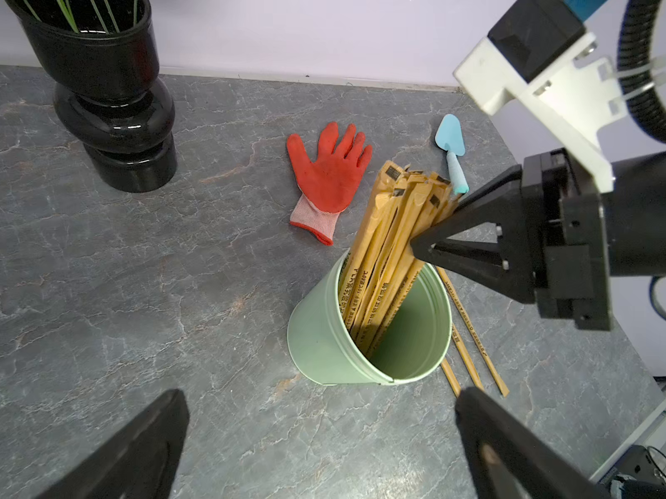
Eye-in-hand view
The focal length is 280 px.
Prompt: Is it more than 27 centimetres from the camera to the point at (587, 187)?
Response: Nope

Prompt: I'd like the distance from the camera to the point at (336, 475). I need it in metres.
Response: Estimated at 0.297 metres.

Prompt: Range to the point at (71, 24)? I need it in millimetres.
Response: The point at (71, 24) sits about 206 millimetres away.

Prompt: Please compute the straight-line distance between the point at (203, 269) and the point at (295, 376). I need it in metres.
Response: Close to 0.160 metres.

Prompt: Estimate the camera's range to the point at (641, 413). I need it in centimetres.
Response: That's 49.9 centimetres.

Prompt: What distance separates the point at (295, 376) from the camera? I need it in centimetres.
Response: About 31.9 centimetres from the camera.

